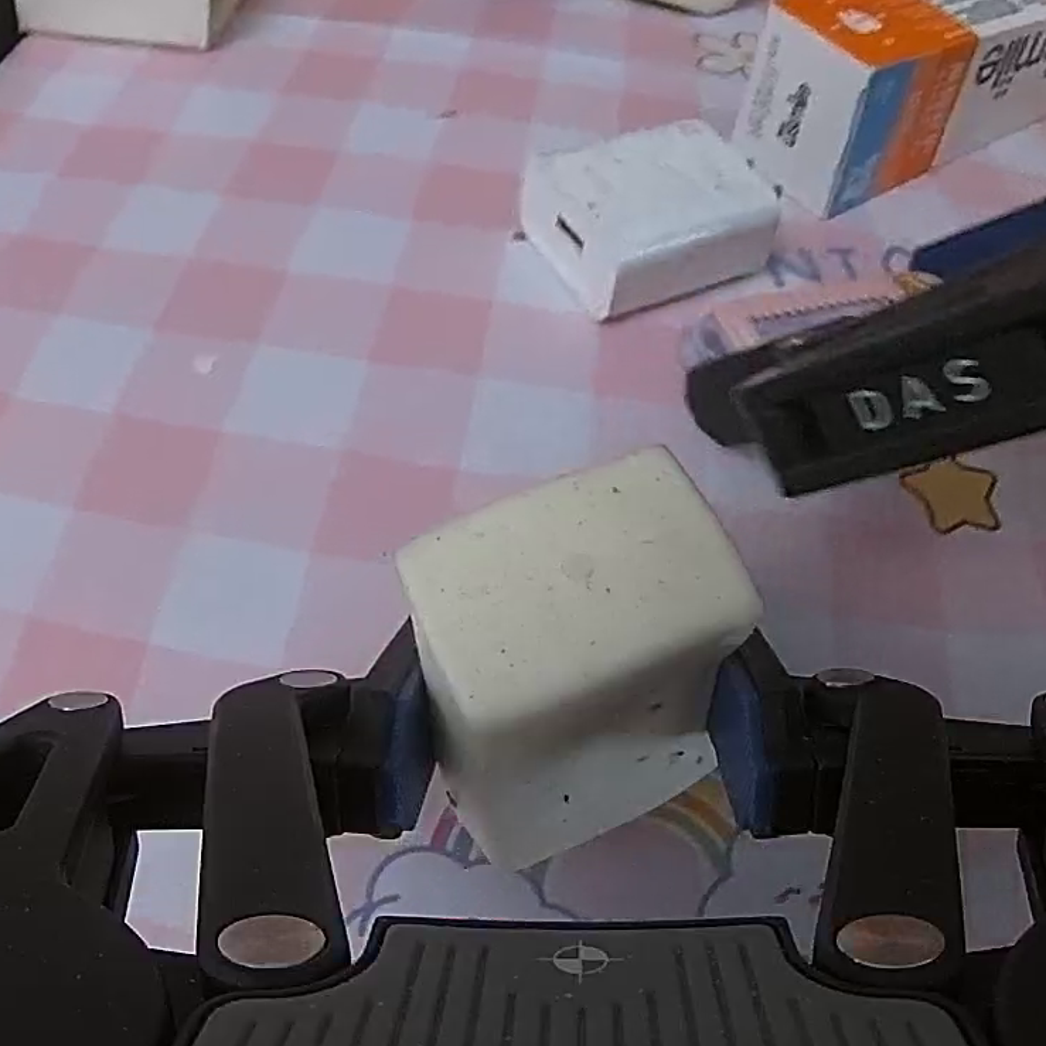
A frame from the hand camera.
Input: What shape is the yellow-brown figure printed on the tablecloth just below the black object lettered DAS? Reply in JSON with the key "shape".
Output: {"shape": "star"}
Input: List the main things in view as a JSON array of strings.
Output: ["off-white block", "black gripper with blue finger pads", "white block-shaped object with a small slot", "orange, white and blue box", "black object lettered DAS", "checked tablecloth"]
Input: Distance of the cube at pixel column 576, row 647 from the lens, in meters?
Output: 0.116 metres
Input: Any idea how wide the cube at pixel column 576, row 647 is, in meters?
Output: 0.040 metres
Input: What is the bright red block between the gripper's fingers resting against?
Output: The block is off-white, not red.
